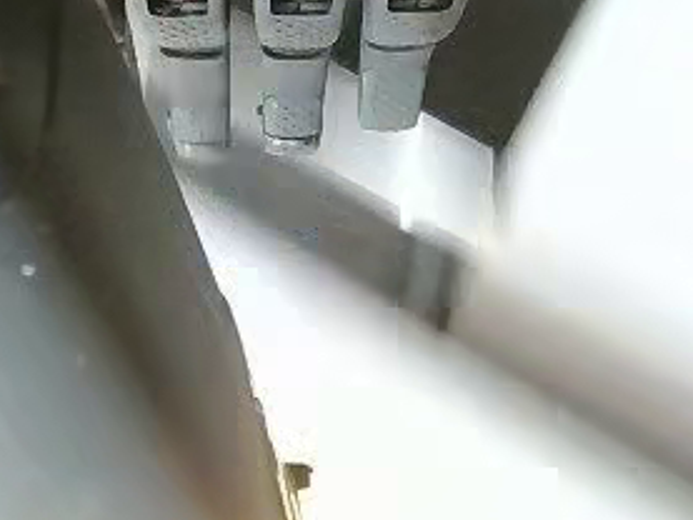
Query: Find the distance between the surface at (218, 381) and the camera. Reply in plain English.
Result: It's 7.4 centimeters away.
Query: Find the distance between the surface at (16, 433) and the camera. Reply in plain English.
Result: It's 6.2 centimeters away.
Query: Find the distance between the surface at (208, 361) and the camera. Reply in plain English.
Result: It's 7.3 centimeters away.
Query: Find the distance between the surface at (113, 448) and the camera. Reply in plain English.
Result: It's 6.7 centimeters away.
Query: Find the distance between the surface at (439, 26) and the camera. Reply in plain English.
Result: It's 15.8 centimeters away.
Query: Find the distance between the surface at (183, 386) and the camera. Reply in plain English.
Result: It's 6.9 centimeters away.
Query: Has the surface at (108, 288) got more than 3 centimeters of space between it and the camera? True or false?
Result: true
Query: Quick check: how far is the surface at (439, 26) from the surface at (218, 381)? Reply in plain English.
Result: 10.6 centimeters or so.
